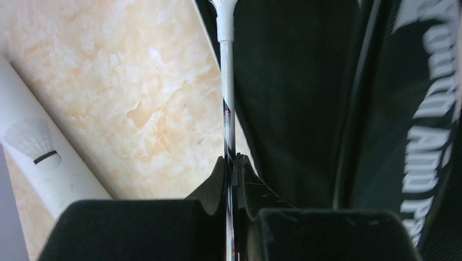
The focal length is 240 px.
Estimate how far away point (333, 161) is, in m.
0.225
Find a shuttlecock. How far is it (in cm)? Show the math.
Position in the image: (28, 135)
Endpoints: (15, 123), (60, 158)
Apparent size = sqrt((60 - 15)^2 + (158 - 123)^2) = 57 px
Actual size: about 7.5 cm
Depth = focal length * actual size / apparent size = 240 * 7.5 / 57 = 31.6 cm
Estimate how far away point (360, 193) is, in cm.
21.3
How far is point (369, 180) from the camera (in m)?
0.210
